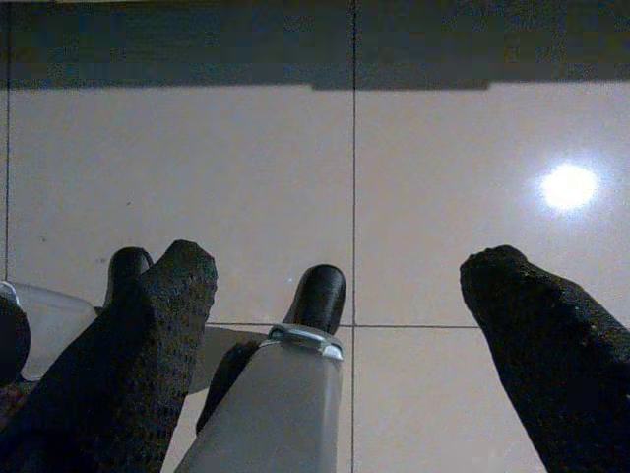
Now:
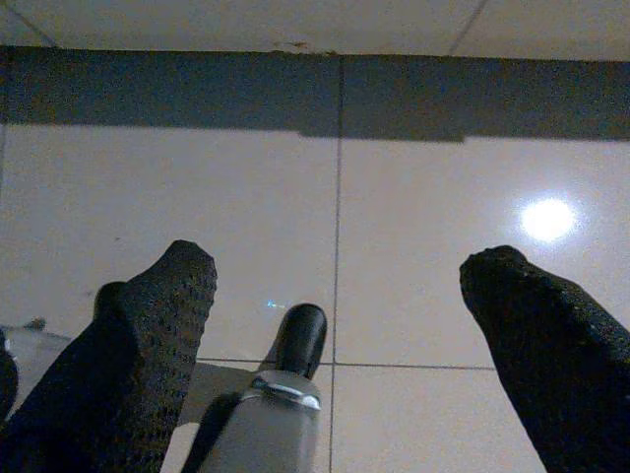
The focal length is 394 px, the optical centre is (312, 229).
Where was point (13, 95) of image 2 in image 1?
[13, 58]
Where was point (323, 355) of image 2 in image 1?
[342, 317]
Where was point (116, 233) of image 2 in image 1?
[127, 198]
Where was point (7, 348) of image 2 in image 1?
[18, 303]
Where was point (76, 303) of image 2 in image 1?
[91, 270]
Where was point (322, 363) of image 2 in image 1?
[342, 325]
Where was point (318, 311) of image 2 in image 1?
[336, 272]
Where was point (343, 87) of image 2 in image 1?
[356, 35]
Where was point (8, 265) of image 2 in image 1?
[22, 234]
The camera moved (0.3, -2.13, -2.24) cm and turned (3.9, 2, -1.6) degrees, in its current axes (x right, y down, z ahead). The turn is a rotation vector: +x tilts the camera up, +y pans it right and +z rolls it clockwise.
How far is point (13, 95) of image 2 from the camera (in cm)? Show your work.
In image 1: (13, 58)
Lens distortion: small
Without the rotation = (13, 58) rotated by (-3.9, -2, 1.6) degrees = (4, 77)
Shift in y = 77 − 95 = -18 px
Pixels from centre = 77 − 229 = -152 px
Depth = (focal length × move down − pixels from centre × move ahead) / shift = (394 × (-2.13) − (-152) × (-2.24)) / (-18) = (-839.22 − 340.48) / (-18) = -1179.7 / (-18) = 65.5 cm
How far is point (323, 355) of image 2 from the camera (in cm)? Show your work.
In image 1: (342, 317)
Lens distortion: small
Without the rotation = (342, 317) rotated by (-3.9, -2, 1.6) degrees = (326, 346)
Shift in y = 346 − 355 = -9 px, too small to triangulate
Depth by eye ≈ 62.4 cm
